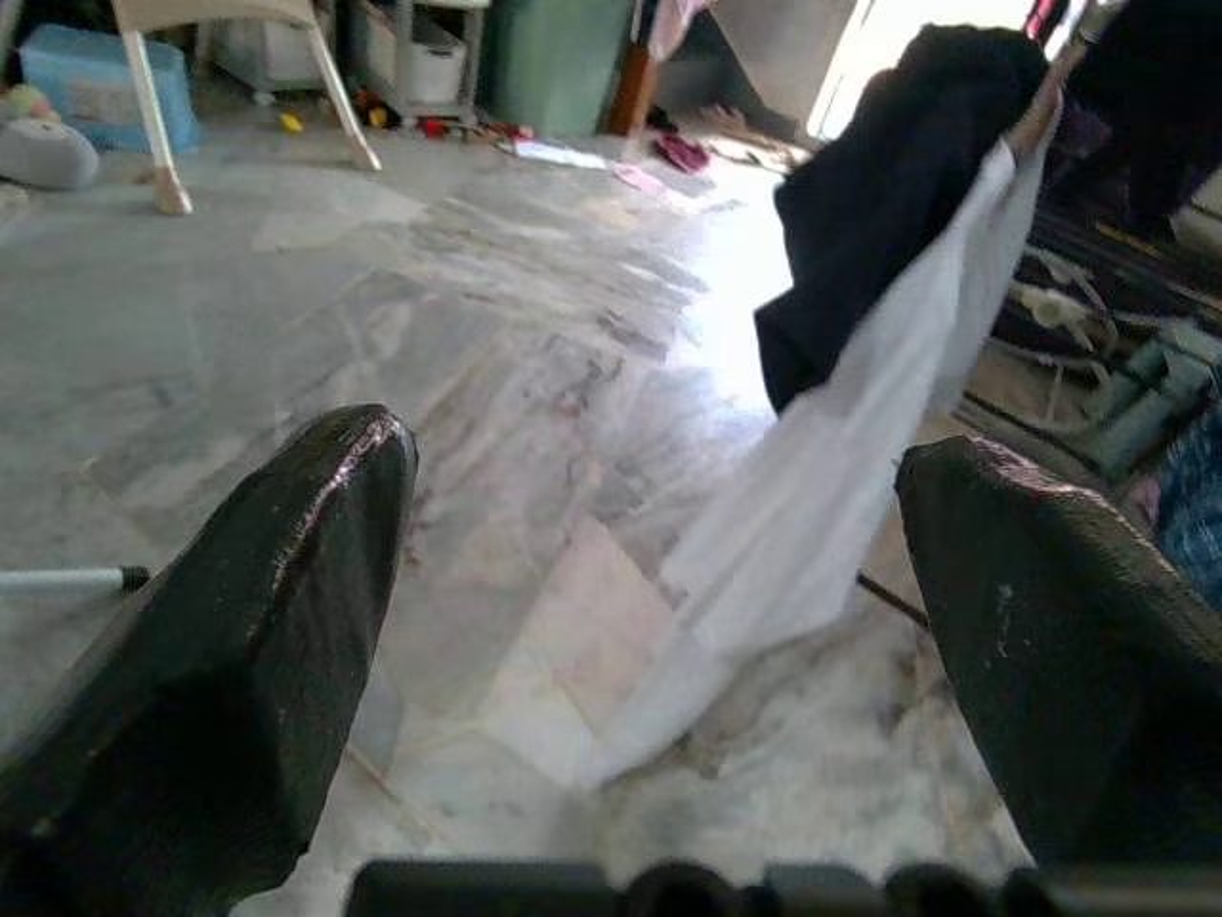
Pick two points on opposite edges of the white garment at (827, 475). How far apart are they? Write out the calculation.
Real span ≈ 9.9 cm
Edges: (770, 430), (882, 519)
Span in pixels = sqrt((882 - 770)^2 + (519 - 430)^2) = 143 px
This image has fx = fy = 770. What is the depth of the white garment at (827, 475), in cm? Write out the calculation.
Distance from the camera = focal length * real span / span in pixels = 770 * 9.9 / 143 = 53.3 cm
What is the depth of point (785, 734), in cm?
99.6
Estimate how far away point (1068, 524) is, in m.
0.071
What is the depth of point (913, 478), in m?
0.101
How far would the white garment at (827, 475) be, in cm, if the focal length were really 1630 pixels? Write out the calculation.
Distance from the camera = focal length * real span / span in pixels = 1630 * 9.9 / 143 = 112.8 cm
